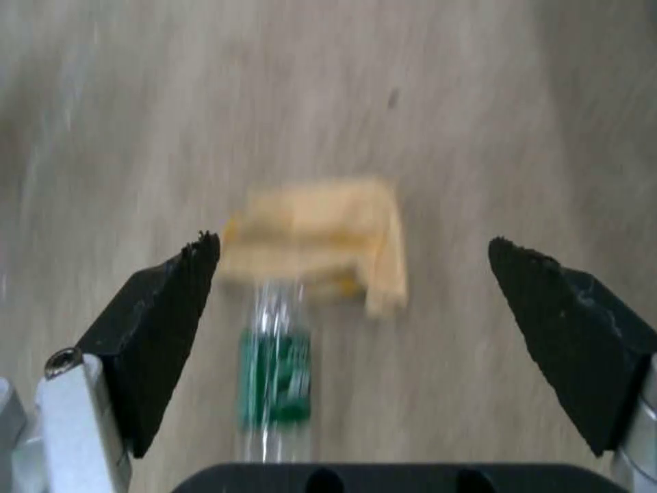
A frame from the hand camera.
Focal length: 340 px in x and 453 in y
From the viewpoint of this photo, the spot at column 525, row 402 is 11 inches away.
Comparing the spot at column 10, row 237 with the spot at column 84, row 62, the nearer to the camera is the spot at column 10, row 237.
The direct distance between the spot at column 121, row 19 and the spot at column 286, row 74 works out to 10 inches.
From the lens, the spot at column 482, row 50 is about 16 inches away.
